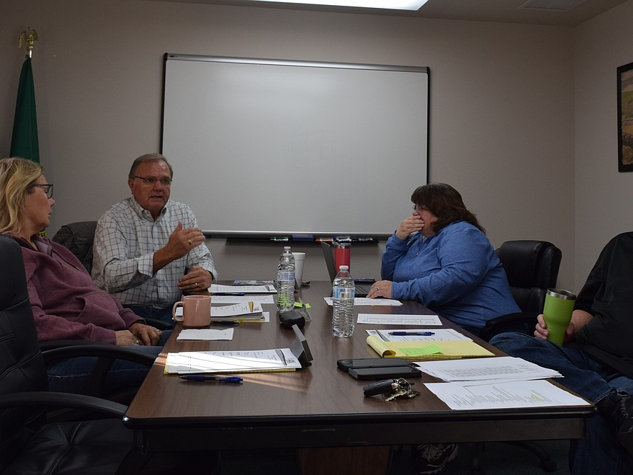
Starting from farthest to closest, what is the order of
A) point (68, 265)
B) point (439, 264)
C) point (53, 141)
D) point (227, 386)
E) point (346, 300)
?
1. point (53, 141)
2. point (439, 264)
3. point (68, 265)
4. point (346, 300)
5. point (227, 386)

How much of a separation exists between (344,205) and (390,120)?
0.73 meters

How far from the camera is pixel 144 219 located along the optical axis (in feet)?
9.90

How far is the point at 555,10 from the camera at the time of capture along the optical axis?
13.4 feet

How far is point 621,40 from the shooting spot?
156 inches

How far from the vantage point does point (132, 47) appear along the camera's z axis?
4.15 meters

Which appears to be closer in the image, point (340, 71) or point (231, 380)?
point (231, 380)

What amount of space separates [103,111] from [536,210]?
332 centimetres

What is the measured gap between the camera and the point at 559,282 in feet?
15.1

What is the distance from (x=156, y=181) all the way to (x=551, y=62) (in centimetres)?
323

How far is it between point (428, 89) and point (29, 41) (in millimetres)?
2805

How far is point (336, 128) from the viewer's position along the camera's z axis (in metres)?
4.28

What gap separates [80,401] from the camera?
4.06 feet

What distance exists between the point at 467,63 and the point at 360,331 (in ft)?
10.6

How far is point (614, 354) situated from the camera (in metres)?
2.00

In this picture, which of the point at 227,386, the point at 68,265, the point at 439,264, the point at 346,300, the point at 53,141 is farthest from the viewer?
the point at 53,141

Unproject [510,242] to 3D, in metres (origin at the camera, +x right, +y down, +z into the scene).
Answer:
(1.02, 0.03, 3.02)

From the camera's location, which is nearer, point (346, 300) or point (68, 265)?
point (346, 300)

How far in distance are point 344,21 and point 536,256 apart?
7.92 feet

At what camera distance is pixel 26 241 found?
200 cm

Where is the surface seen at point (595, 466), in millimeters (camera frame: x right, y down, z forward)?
(770, 633, 1575)

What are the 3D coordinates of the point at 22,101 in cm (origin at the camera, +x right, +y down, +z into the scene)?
(-192, -89, 387)

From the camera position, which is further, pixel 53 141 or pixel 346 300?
pixel 53 141
